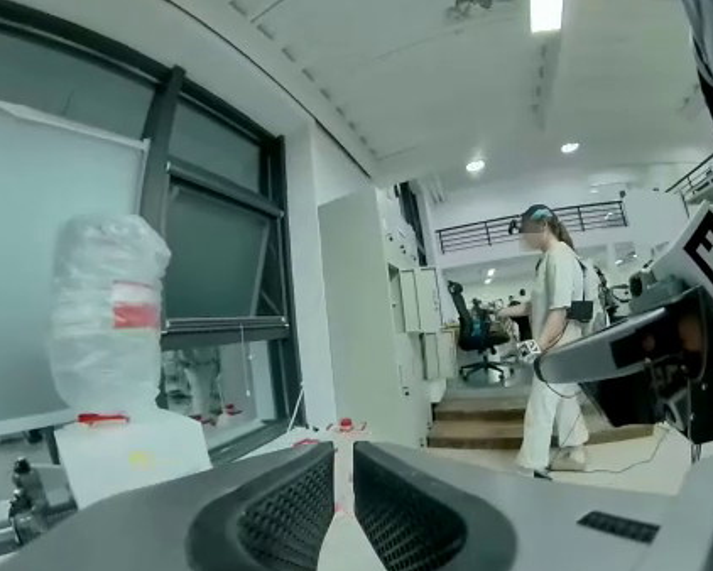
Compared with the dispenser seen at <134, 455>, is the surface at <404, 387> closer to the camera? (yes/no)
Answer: No
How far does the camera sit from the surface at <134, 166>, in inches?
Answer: It's about 37.7 inches away.
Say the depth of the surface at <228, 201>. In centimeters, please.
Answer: Approximately 150.2 centimeters.
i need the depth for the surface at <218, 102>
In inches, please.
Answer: Approximately 58.3 inches.
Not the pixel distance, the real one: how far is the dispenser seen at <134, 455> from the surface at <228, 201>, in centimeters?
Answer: About 150.6 centimeters apart.
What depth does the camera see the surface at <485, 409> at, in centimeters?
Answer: Somewhere near 205.5 centimeters.
